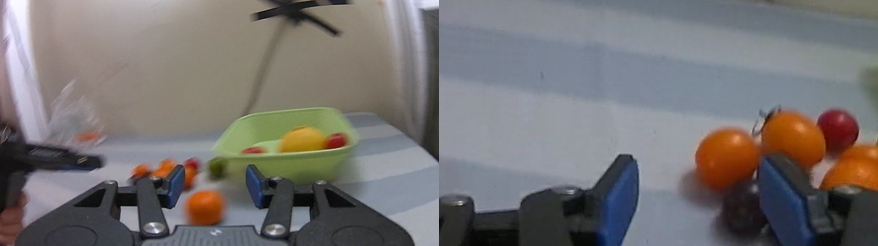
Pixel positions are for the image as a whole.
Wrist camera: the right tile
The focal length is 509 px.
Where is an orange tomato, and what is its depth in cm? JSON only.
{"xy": [726, 157], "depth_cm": 23.2}
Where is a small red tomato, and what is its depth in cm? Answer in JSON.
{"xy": [839, 129], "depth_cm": 28.6}
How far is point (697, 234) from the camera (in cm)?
21.7
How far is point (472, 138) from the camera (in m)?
0.227
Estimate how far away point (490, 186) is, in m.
0.206
